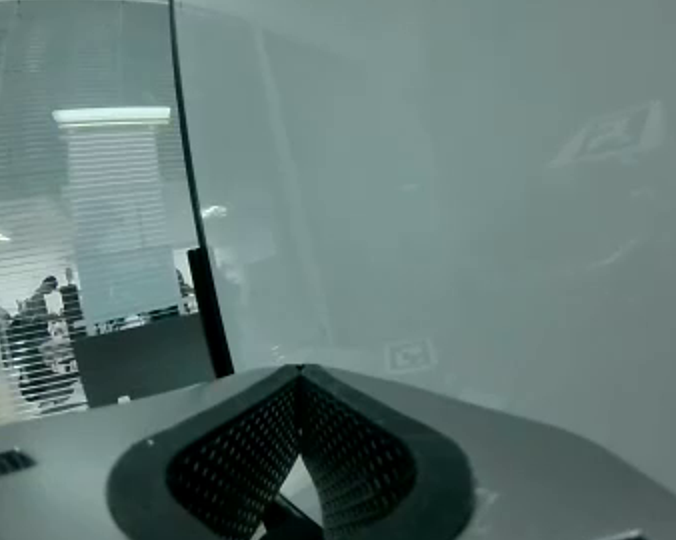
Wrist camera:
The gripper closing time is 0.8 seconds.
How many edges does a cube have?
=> A cube has twelve edges.
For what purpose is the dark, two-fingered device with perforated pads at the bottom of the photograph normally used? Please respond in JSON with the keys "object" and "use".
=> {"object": "gripper", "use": "grasping and holding objects"}
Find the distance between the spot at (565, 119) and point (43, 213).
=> 1.09 m
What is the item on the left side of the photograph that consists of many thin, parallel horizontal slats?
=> It is a set of window blinds.
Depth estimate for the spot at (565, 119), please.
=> 0.07 m
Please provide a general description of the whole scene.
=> The photograph shows an indoor setting dominated by a large, smooth, pale grey surface with faint reflections. On the left, beyond a dark vertical edge, are horizontal blinds, a bright elongated shape and dark figures in the background. A dark gripper with perforated finger pads is visible at the bottom.
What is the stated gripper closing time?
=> 0.8 seconds
